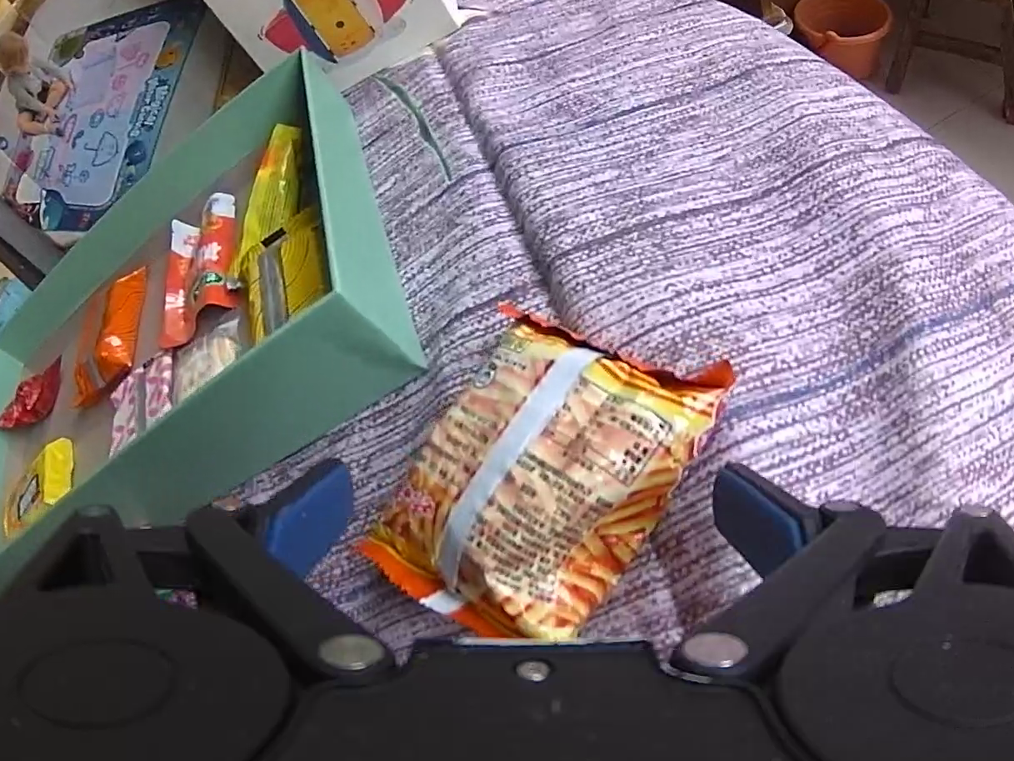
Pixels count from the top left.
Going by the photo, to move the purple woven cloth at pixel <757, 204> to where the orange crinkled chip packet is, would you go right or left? left
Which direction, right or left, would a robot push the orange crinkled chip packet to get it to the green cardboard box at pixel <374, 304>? left
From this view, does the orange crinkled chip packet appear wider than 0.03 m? yes
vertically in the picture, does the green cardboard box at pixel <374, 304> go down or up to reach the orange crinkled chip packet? down
